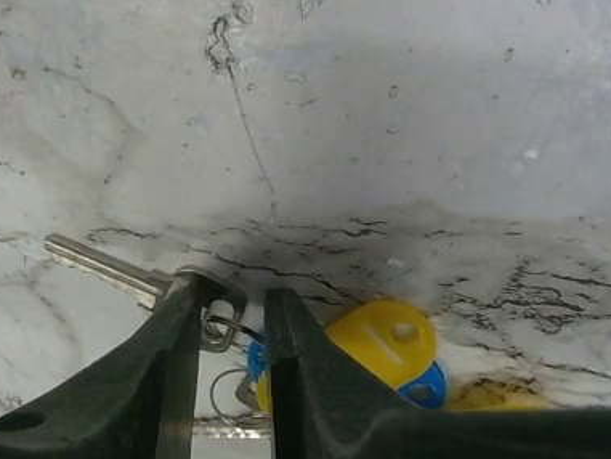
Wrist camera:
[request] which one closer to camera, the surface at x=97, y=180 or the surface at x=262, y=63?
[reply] The surface at x=262, y=63, I think.
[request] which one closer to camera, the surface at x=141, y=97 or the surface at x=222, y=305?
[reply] The surface at x=141, y=97, I think.
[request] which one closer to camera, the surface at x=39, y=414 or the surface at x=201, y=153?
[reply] The surface at x=39, y=414, I think.
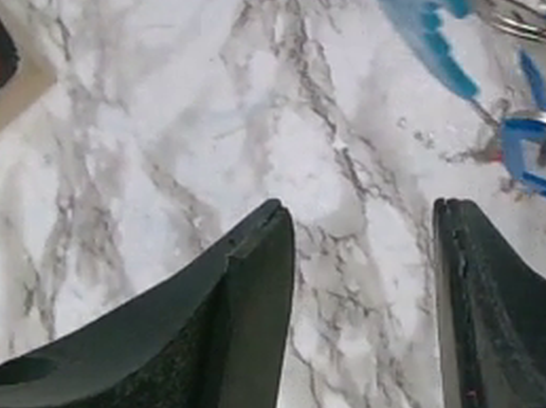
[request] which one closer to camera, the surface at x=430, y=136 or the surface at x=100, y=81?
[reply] The surface at x=430, y=136, I think.
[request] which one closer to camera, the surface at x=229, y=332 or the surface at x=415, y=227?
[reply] The surface at x=229, y=332, I think.
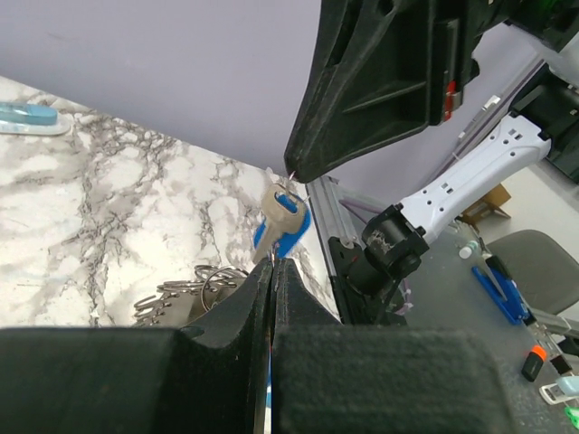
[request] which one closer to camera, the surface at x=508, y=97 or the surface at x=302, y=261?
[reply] The surface at x=302, y=261, I think.
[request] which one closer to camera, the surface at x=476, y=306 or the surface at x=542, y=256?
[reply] The surface at x=476, y=306, I think.
